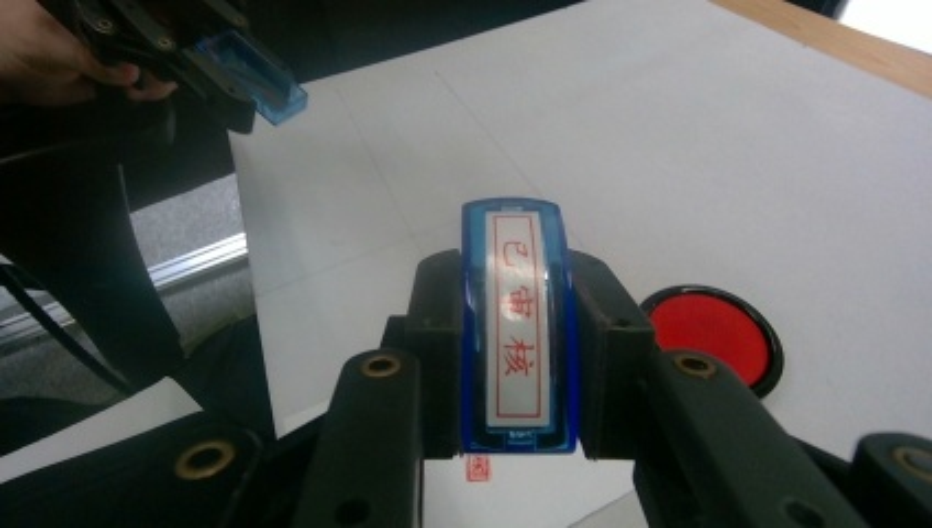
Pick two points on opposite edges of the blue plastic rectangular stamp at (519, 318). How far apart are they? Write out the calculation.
Real span ~ 4.8 cm
Edge pixels: (519, 199), (519, 452)
Apparent span = 452 - 199 = 253 px
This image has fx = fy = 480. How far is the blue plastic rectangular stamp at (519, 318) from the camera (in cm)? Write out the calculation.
Depth = focal length * real span / apparent span = 480 * 4.8 / 253 = 9.1 cm
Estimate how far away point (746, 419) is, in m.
0.060
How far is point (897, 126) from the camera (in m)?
0.340
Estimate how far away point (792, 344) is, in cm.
24.0
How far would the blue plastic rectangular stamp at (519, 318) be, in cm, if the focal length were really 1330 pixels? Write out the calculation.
Depth = focal length * real span / apparent span = 1330 * 4.8 / 253 = 25.2 cm
